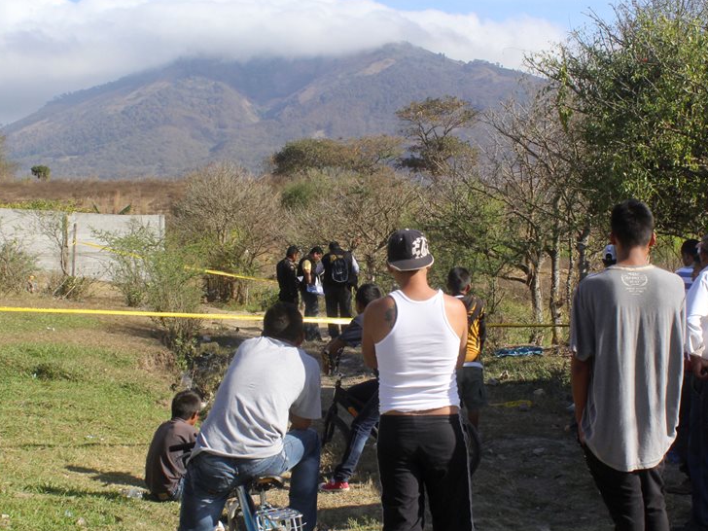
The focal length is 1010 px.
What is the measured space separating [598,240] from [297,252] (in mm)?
5126

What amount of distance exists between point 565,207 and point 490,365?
11.8 ft

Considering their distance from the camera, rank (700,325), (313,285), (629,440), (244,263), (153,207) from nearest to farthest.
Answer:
(629,440) → (700,325) → (313,285) → (244,263) → (153,207)

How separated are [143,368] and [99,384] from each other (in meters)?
1.30

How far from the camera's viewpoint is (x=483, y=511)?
23.7 ft

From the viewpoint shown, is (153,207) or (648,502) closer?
(648,502)

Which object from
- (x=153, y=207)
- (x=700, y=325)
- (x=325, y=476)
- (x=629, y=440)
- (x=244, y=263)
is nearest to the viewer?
(x=629, y=440)

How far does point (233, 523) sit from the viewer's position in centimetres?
499

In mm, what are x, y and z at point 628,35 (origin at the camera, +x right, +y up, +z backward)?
(4008, 3352, -14835)

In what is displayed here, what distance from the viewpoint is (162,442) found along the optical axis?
7.17 metres

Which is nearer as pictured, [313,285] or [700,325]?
[700,325]

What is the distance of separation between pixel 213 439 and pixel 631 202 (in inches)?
83.8

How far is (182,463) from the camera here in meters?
7.32

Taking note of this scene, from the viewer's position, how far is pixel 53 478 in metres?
7.68

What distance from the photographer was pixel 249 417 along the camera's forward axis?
4485 millimetres

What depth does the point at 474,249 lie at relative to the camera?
679 inches

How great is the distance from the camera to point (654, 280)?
14.4 ft

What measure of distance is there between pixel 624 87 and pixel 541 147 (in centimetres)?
268

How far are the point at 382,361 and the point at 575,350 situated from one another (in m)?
0.85

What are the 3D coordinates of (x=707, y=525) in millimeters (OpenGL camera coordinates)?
(2185, -1608, -6206)

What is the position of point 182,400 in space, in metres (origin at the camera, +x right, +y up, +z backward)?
(-1.27, -0.99, -7.44)

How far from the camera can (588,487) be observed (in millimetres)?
7887

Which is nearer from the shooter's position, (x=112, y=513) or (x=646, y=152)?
(x=112, y=513)
